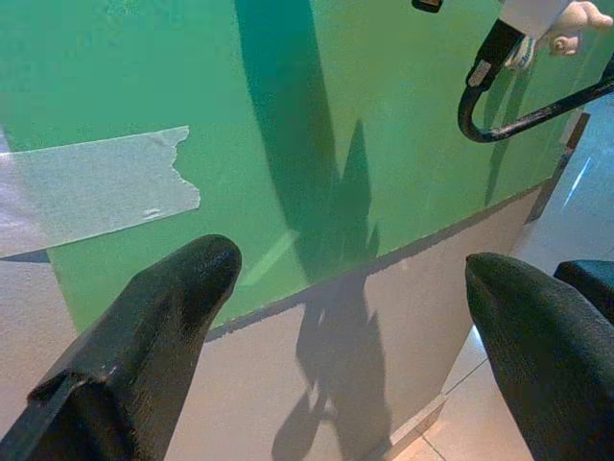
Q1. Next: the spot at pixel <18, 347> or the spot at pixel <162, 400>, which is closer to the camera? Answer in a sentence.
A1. The spot at pixel <162, 400> is nearer.

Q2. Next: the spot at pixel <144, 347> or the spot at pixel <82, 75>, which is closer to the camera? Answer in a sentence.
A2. The spot at pixel <144, 347> is nearer.

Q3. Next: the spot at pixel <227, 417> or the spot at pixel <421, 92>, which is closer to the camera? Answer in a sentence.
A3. The spot at pixel <421, 92> is nearer.

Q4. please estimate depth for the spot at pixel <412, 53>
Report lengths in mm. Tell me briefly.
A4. 256 millimeters, roughly.

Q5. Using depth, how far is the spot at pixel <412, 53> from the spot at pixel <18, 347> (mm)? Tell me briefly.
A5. Just about 280 millimeters.

